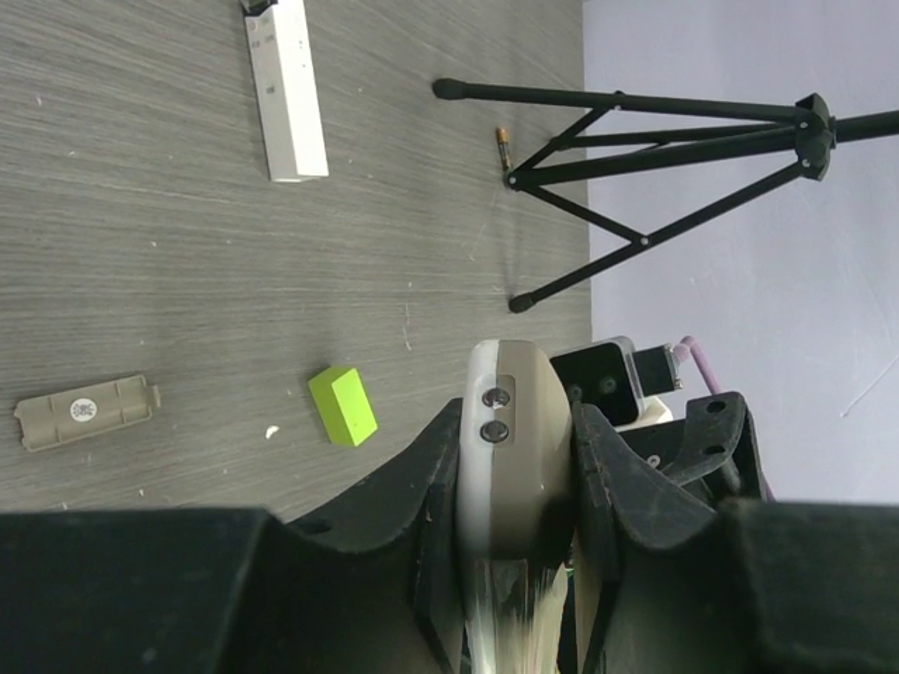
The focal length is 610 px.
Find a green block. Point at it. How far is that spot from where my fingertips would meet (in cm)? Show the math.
Where the fingertips would meet: at (515, 413), depth ≈ 14.9 cm
Green block: at (336, 386), depth ≈ 40.2 cm
Forward = object depth - fingertip depth = 40.2 - 14.9 = 25.3 cm
Right of the fingertips ≈ -12.4 cm
Down from the fingertips ≈ 1.4 cm
Total distance = √(forward² + right² + down²) = √(25.3² + (-12.4)² + 1.4²) = 28.2 cm
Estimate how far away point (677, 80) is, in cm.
79.5
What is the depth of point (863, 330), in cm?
71.2
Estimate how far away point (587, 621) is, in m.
0.09
